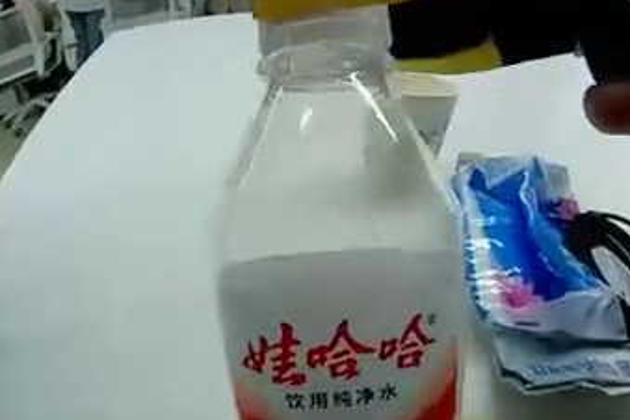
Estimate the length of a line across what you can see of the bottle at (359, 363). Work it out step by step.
Physical size: about 4.8 cm
Edge pixels: (231, 373), (461, 356)
Apparent size = sqrt((461 - 231)^2 + (373 - 356)^2) = 231 px
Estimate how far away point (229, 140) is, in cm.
33.7
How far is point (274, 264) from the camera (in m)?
0.067
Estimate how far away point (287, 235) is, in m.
0.067
